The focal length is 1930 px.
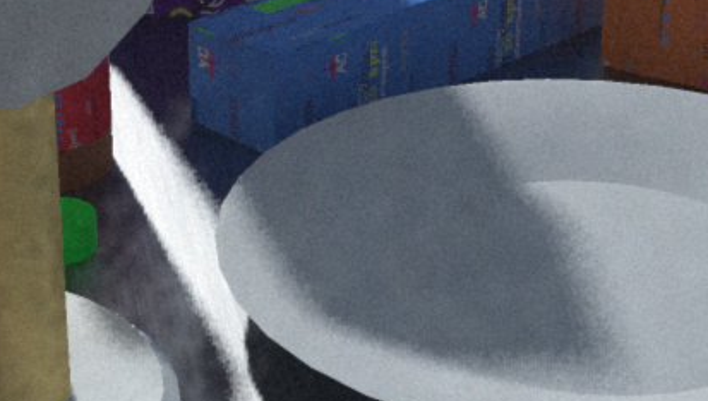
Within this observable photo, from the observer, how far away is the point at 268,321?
1.759 ft

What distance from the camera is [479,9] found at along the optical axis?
0.727 metres

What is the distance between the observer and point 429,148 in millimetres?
655

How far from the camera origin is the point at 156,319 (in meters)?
0.575

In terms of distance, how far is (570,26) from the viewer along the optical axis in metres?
0.773

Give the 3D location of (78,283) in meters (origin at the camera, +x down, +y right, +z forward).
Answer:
(0.025, -0.084, 0.594)

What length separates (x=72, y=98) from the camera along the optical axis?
63.6 cm

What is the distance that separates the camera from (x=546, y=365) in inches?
21.52

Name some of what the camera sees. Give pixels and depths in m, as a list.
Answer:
- plate [602,264]: 0.600 m

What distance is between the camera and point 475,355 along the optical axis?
55.1 cm

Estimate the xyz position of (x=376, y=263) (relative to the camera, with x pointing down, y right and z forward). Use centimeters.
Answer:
(1.9, 0.7, 59.8)
